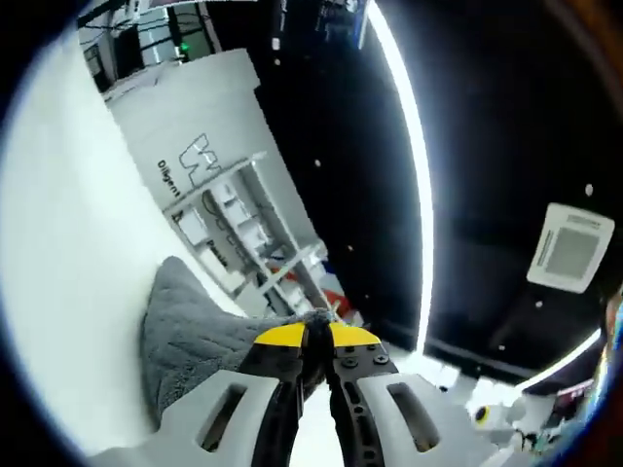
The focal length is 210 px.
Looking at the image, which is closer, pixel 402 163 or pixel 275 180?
pixel 402 163

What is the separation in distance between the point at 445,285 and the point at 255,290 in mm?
2915

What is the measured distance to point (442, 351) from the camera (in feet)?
13.063

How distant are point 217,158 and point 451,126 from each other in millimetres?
2843

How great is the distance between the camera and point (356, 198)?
2932mm

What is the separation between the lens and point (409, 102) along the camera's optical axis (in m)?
1.243

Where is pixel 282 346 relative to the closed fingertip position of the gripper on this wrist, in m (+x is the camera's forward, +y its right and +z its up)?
(-0.046, -0.012, 0.002)

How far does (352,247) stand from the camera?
12.030ft

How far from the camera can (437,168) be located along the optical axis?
1901mm

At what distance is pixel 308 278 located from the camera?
3.409m

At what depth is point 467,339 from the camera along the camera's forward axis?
3168mm

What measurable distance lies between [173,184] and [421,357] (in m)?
6.809

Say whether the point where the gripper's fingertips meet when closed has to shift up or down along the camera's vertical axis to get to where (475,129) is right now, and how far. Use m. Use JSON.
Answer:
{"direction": "up", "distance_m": 1.039}

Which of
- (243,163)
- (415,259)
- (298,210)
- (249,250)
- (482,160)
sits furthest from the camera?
(298,210)

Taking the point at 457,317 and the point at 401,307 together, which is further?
the point at 401,307

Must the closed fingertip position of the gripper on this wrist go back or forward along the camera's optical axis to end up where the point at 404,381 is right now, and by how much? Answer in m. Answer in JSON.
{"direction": "back", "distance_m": 0.073}

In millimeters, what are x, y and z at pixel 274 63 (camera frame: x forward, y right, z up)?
(1977, -544, 2209)

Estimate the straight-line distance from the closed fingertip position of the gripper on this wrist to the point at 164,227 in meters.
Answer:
0.826

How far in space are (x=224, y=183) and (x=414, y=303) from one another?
3.801 metres

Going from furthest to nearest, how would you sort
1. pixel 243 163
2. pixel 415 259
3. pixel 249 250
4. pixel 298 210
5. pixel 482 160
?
pixel 298 210 → pixel 415 259 → pixel 249 250 → pixel 243 163 → pixel 482 160

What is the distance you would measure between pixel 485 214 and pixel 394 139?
1376 millimetres

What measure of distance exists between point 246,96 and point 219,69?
662 mm

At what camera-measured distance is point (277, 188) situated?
325.3 cm

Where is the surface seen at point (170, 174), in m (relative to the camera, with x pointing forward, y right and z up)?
(2.079, -1.846, 0.744)

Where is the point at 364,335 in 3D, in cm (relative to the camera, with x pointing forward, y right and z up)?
(8.8, 2.3, -4.9)

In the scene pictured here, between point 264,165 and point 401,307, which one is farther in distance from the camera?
point 401,307

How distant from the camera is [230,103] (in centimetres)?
233.5
